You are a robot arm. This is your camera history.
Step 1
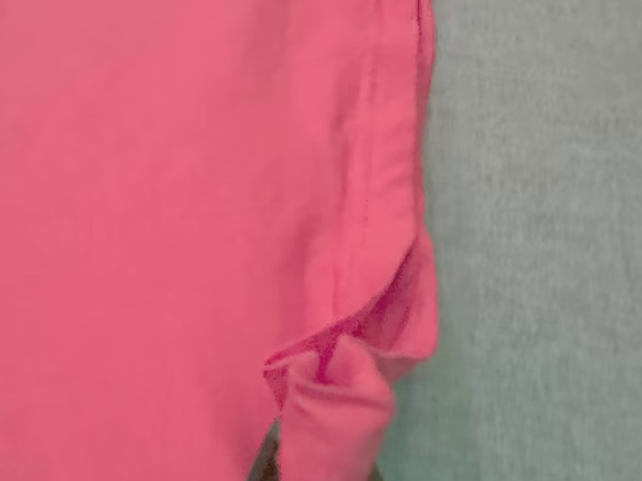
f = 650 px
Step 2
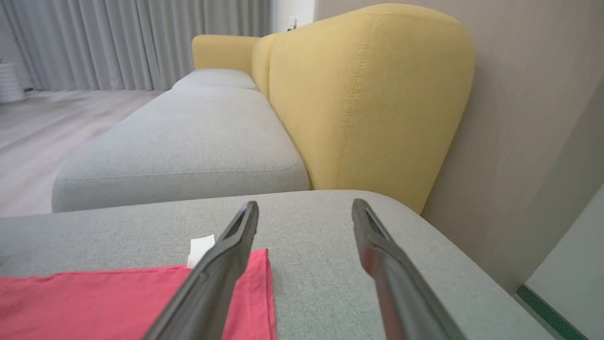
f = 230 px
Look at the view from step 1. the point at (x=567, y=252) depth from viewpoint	19 centimetres.
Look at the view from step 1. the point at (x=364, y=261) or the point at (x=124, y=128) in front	The point at (x=364, y=261).
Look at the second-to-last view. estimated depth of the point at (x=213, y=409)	15 centimetres.
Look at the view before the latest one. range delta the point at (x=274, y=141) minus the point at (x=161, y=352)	4 centimetres.
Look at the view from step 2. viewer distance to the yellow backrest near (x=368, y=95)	44 centimetres.
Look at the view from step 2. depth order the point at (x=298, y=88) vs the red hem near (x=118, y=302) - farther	The point at (x=298, y=88).
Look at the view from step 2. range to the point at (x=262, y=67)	150 centimetres.
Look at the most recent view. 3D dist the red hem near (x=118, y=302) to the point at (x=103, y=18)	376 centimetres.
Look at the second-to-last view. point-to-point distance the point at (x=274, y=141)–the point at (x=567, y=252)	9 centimetres.
